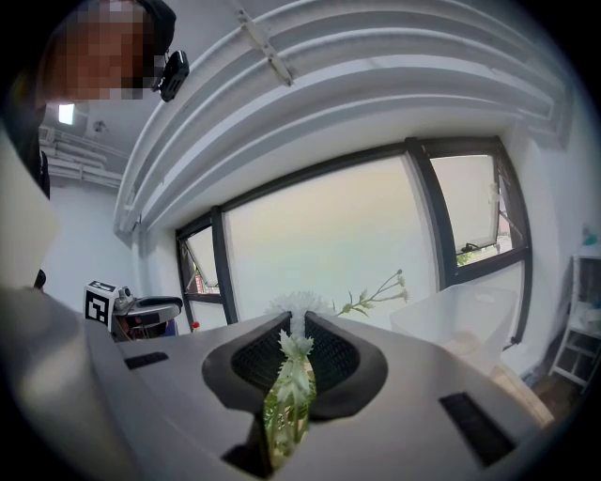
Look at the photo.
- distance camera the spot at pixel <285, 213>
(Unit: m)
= 1.014
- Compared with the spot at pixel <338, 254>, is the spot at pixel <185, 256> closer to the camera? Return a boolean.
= False
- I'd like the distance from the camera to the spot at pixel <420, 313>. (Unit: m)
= 0.335
